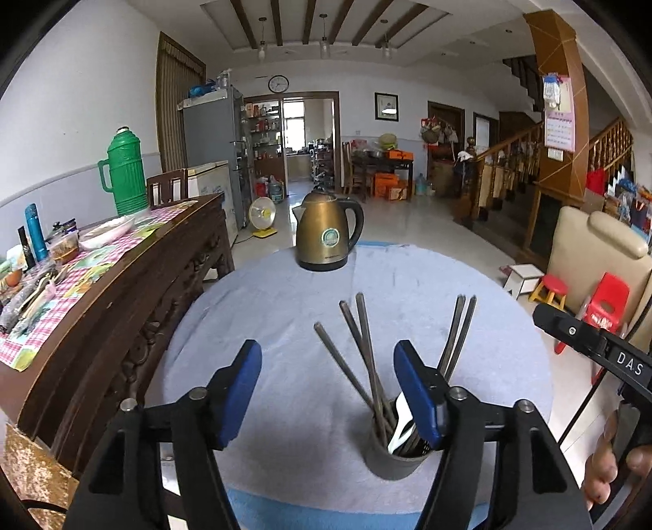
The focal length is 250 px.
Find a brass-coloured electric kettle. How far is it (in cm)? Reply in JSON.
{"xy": [324, 244], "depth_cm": 67.5}
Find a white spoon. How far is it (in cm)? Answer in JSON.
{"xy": [399, 440], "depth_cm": 23.2}
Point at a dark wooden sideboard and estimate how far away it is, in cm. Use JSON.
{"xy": [125, 312], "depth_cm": 32.9}
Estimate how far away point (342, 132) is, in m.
3.98
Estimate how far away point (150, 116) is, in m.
1.53
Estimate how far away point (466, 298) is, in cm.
57.1
